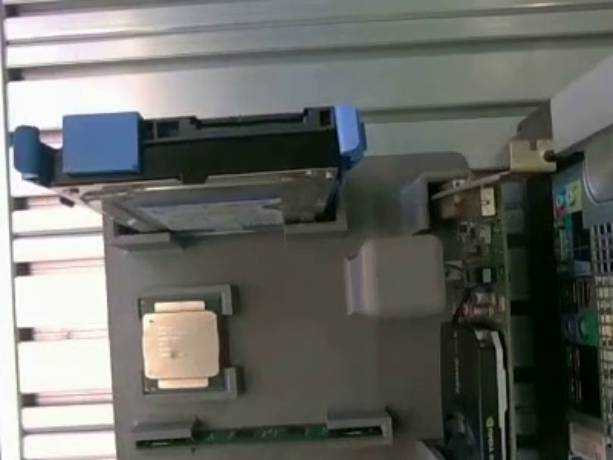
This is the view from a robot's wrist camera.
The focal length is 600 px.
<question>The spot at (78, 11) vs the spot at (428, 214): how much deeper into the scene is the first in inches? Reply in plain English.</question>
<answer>About 2.1 in.</answer>
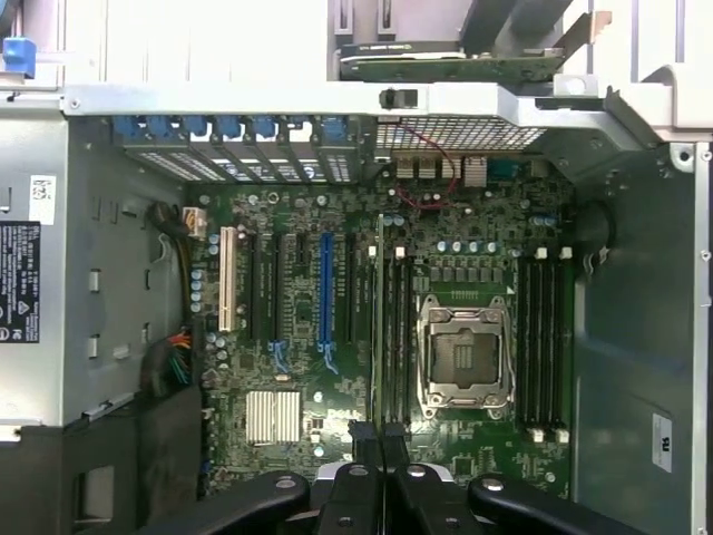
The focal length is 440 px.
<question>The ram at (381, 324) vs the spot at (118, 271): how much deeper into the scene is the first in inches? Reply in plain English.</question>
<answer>About 3.2 in.</answer>
